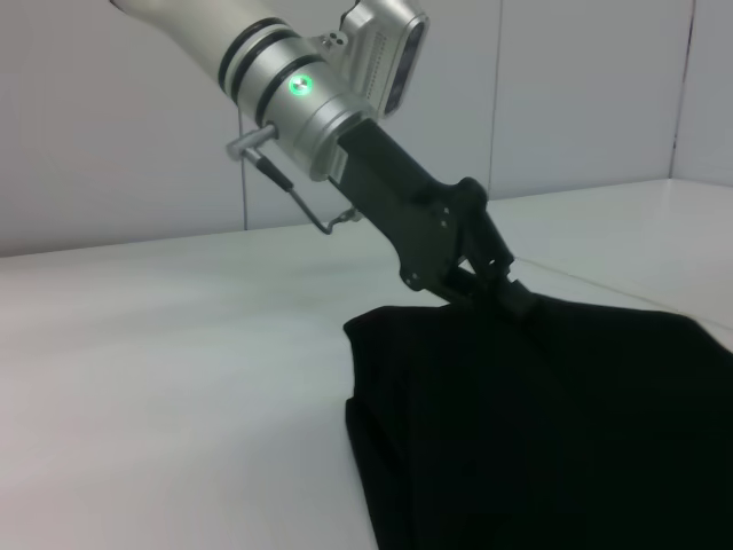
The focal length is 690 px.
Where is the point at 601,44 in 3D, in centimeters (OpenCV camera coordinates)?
(35.7, -36.4, 109.7)

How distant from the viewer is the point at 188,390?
442 millimetres

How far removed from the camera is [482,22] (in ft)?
3.219

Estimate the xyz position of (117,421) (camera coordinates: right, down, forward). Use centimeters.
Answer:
(-14.7, 8.3, 40.2)

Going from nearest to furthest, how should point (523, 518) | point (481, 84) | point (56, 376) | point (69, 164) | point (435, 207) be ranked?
point (523, 518) < point (435, 207) < point (56, 376) < point (69, 164) < point (481, 84)

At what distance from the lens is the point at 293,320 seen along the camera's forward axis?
563 mm

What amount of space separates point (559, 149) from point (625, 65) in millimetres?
175

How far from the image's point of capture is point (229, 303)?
600mm

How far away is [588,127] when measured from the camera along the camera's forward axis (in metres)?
1.138

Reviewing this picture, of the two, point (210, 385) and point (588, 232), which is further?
point (588, 232)

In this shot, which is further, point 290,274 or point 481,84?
point 481,84

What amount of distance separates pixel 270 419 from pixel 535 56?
0.817 metres

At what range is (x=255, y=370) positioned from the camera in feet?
1.544

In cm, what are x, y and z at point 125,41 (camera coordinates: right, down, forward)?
(-26.8, -25.3, 75.6)

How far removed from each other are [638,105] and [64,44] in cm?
88.7

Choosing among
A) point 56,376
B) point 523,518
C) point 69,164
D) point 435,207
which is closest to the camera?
point 523,518

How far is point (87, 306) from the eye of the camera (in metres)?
0.587

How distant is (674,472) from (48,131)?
67.8 centimetres

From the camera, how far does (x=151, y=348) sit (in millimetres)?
504

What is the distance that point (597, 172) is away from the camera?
1.178 metres

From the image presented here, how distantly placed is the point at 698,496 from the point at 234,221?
26.18 inches

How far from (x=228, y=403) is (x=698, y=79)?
105.9cm

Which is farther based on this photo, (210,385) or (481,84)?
(481,84)
